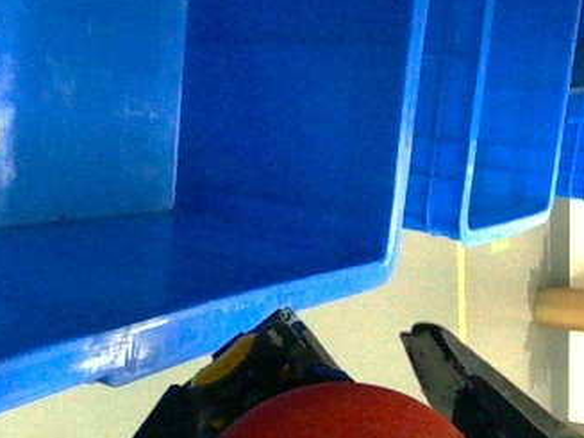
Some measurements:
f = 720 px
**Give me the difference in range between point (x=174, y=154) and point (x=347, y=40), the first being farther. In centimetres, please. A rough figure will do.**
7cm

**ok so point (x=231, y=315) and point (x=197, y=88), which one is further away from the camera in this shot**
point (x=197, y=88)

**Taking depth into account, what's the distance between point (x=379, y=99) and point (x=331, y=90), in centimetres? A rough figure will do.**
3cm

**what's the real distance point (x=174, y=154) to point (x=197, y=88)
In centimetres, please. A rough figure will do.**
5cm

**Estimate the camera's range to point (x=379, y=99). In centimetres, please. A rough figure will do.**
41cm

